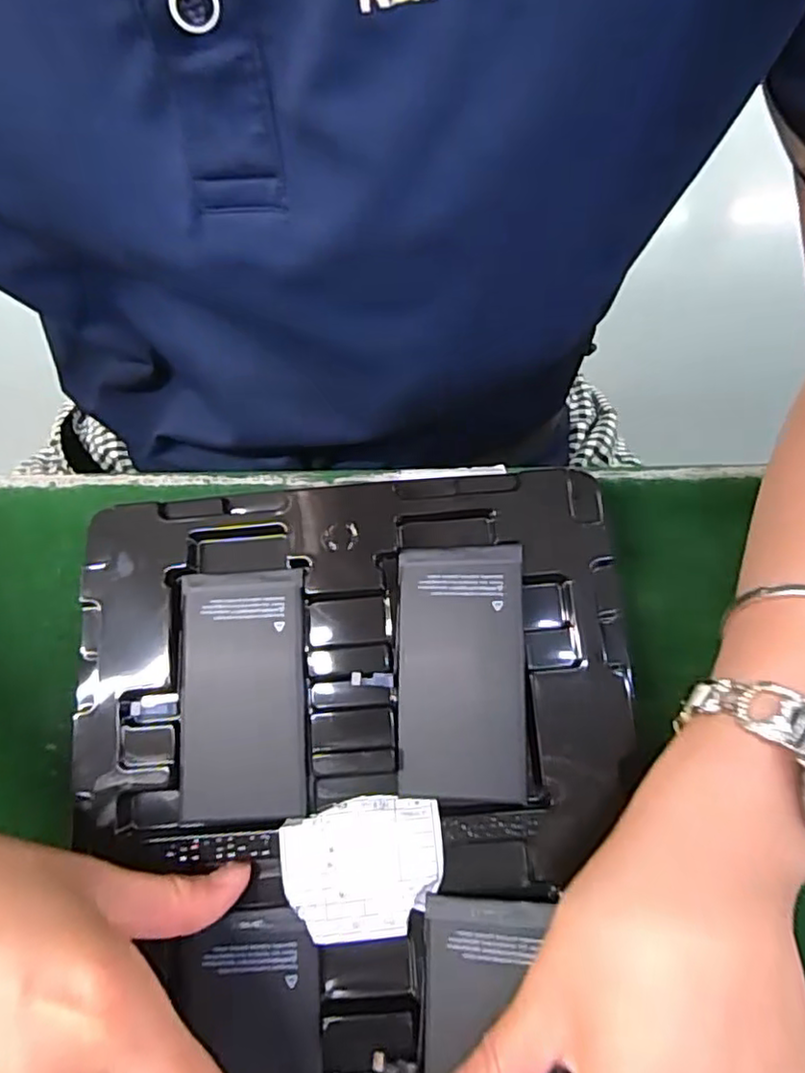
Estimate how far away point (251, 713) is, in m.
0.262
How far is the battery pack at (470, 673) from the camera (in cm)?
26.0
